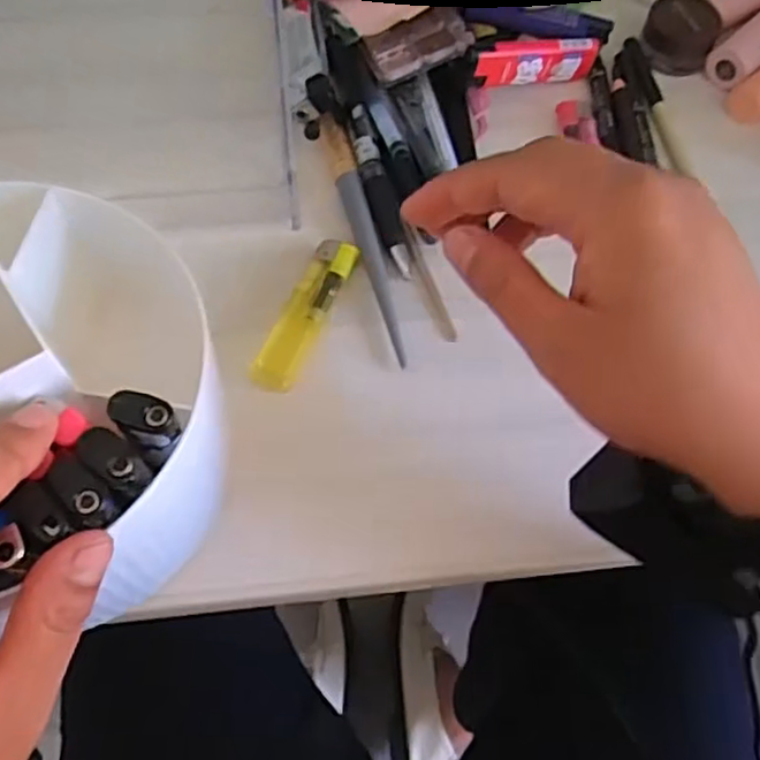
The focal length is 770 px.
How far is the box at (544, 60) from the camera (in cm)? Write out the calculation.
Endpoints: (474, 65), (597, 57)
True size ≈ 6.3 cm
Size in the image = √((597 − 474)² + (65 − 57)²) = 123 px
Depth = focal length × true size / size in the image = 770 × 6.3 / 123 = 39.4 cm
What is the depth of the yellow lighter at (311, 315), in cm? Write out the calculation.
Endpoints: (346, 242), (264, 389)
True size ≈ 7.5 cm
Size in the image = √((346 − 264)² + (389 − 242)²) = 168 px
Depth = focal length × true size / size in the image = 770 × 7.5 / 168 = 34.4 cm
